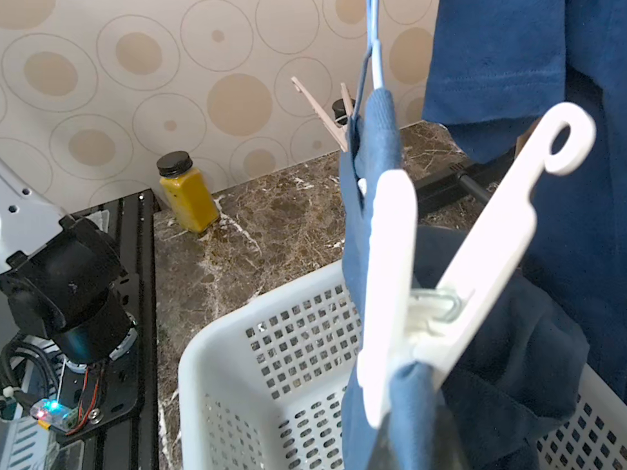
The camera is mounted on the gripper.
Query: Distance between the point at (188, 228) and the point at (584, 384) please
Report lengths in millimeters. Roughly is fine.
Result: 570
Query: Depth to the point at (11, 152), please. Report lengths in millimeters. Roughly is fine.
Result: 731
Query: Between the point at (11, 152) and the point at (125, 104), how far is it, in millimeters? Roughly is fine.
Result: 159
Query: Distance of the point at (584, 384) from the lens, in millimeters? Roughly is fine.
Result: 282
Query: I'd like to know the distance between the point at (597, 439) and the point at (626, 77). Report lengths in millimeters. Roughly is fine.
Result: 229
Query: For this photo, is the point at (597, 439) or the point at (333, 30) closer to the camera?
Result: point at (597, 439)
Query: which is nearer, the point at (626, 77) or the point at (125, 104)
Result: point at (626, 77)
